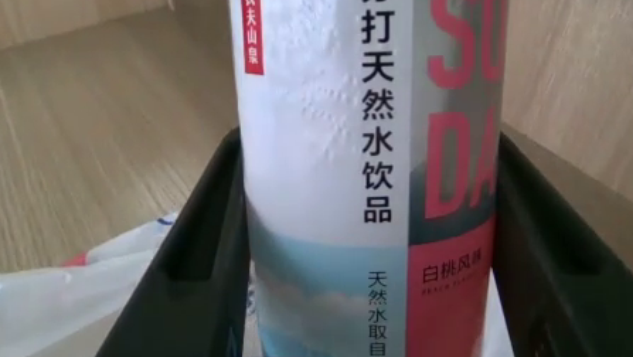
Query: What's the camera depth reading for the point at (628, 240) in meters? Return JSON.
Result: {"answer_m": 0.310}
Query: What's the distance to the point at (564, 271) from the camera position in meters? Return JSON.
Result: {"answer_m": 0.080}
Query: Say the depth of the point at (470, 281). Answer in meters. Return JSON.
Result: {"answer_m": 0.092}
